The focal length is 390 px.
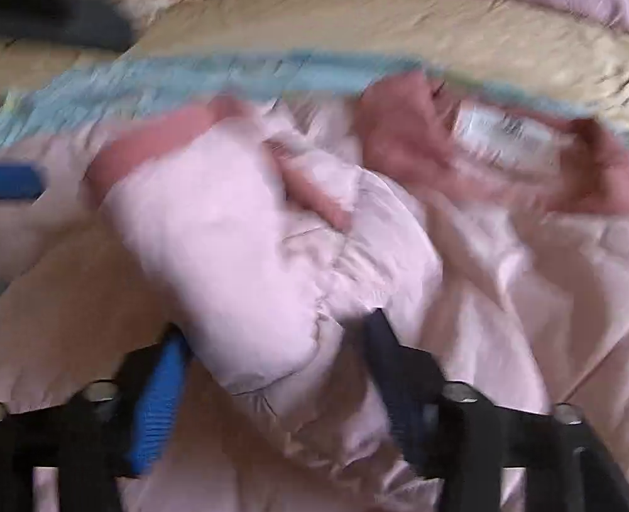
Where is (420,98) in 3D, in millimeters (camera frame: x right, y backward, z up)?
(83, -271, 119)

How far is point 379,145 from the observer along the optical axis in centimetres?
24.8

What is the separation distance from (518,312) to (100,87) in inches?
21.59

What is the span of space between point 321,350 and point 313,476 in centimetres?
6.0

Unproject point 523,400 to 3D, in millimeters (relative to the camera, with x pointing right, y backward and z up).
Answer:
(69, -107, -48)

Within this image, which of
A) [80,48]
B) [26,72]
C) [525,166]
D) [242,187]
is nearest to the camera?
[80,48]

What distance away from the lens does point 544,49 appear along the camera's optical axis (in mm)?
497

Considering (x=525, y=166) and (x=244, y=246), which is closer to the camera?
(x=244, y=246)

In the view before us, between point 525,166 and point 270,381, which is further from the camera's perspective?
point 525,166

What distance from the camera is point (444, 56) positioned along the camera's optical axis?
1.477 ft

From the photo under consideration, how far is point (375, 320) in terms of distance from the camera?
0.368 ft

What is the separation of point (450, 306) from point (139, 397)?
0.107m

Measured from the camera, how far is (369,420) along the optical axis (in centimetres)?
10.1

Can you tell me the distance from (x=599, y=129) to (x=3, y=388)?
1.489 ft

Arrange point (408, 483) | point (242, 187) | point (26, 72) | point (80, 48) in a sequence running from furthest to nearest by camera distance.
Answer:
point (26, 72) > point (242, 187) > point (408, 483) > point (80, 48)

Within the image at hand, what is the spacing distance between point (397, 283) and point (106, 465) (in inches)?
4.19

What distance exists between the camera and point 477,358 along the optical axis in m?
0.119

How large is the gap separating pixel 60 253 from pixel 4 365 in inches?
3.11

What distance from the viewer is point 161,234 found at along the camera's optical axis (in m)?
0.100

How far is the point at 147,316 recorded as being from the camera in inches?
6.94

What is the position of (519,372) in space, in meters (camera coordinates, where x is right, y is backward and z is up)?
(0.070, -0.114, -0.041)

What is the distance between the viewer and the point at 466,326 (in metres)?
0.127

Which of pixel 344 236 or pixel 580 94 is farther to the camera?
pixel 580 94
